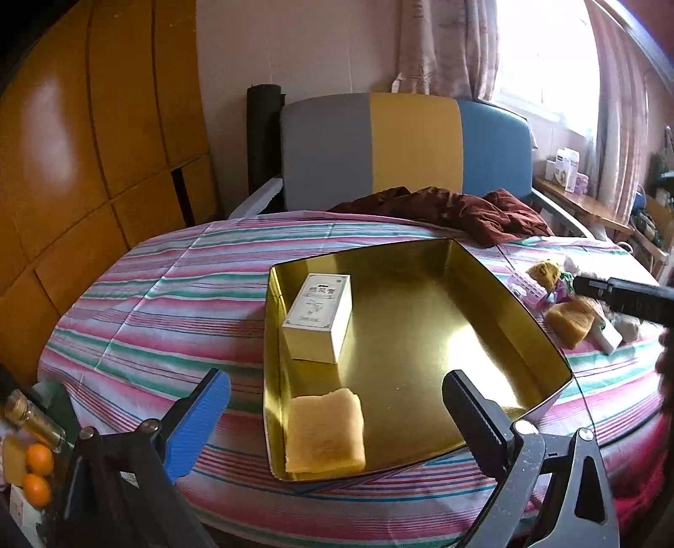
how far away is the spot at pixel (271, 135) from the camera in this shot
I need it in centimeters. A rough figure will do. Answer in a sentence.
Along the camera's viewing axis, the spot at pixel (271, 135) is 98 centimeters out.

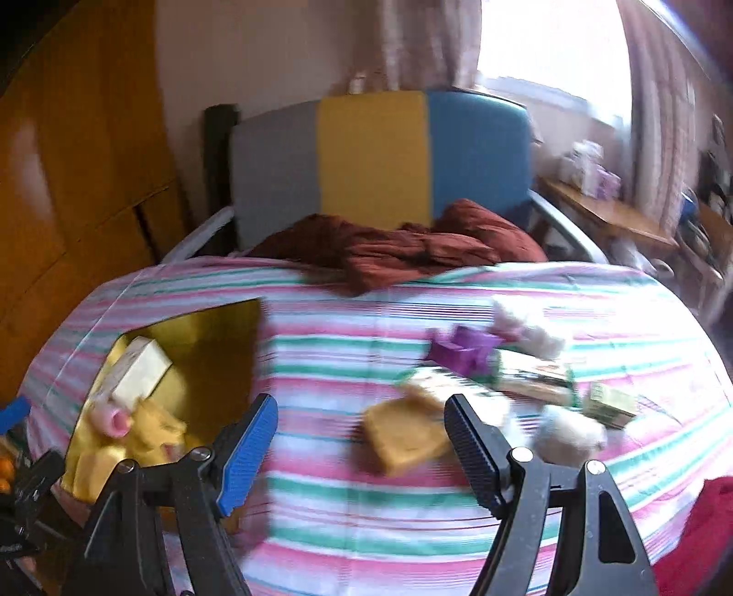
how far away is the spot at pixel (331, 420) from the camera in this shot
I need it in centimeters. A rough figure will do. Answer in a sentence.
Along the camera's viewing axis, the spot at pixel (331, 420) is 26 centimeters out.

